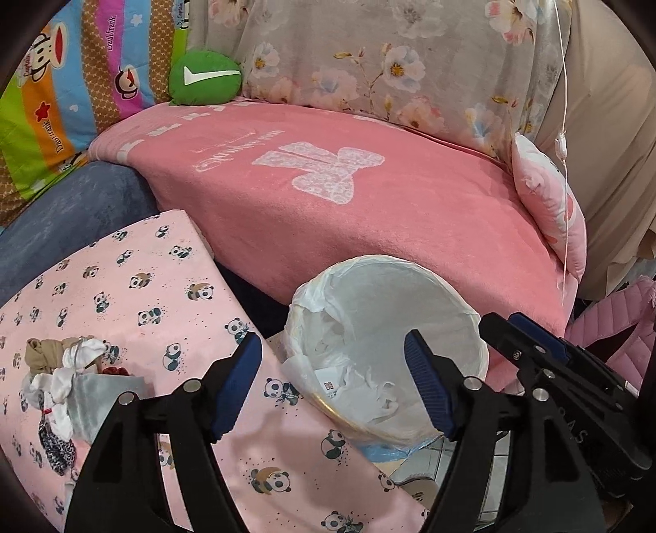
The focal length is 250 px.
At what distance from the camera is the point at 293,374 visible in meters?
0.220

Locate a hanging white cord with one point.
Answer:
[562, 140]

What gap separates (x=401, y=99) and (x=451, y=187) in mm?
467

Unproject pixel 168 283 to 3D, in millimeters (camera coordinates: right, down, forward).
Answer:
(-214, 19, 275)

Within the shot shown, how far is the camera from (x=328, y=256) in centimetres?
39.1

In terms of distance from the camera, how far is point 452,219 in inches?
16.38

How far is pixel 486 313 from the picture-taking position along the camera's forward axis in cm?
33.7

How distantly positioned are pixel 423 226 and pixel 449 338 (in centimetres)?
18.0

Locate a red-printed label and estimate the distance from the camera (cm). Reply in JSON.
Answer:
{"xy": [332, 383], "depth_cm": 43.4}

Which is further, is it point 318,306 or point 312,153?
point 312,153

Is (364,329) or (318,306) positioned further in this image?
(364,329)

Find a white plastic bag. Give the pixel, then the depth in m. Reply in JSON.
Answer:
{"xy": [463, 328], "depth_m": 0.308}

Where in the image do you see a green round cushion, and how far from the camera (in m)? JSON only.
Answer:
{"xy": [205, 76], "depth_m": 0.739}

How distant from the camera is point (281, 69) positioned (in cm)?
76.8

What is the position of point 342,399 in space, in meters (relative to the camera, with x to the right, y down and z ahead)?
(0.016, 0.235, 0.414)

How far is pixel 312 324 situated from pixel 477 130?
0.858 m

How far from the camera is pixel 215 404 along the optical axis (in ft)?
0.230

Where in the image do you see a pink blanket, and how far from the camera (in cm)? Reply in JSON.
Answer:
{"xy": [349, 205], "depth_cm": 38.3}

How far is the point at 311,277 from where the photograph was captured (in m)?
0.425

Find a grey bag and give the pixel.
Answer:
(99, 404)

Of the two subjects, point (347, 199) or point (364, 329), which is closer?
point (347, 199)

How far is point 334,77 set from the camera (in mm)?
742

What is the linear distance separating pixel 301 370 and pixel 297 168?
0.354 m
